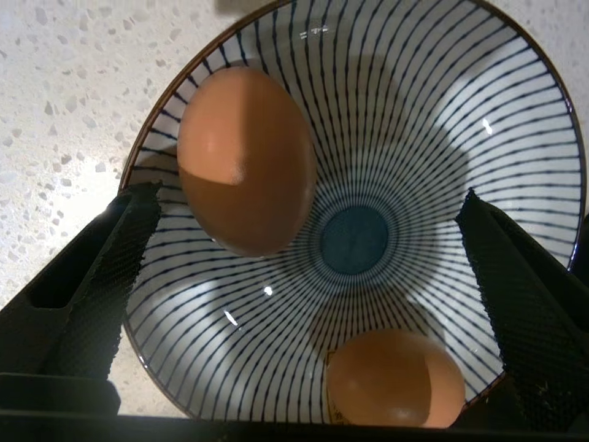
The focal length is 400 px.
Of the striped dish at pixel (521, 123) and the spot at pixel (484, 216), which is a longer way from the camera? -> striped dish at pixel (521, 123)
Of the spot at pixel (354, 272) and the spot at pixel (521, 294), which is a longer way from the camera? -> spot at pixel (354, 272)
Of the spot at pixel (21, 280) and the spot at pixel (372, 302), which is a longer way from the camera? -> spot at pixel (372, 302)
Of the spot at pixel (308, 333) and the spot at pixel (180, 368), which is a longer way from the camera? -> spot at pixel (308, 333)
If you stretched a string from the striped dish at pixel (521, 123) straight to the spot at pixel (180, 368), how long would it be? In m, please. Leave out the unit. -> 0.159
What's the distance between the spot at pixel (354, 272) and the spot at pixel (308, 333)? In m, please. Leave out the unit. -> 0.033
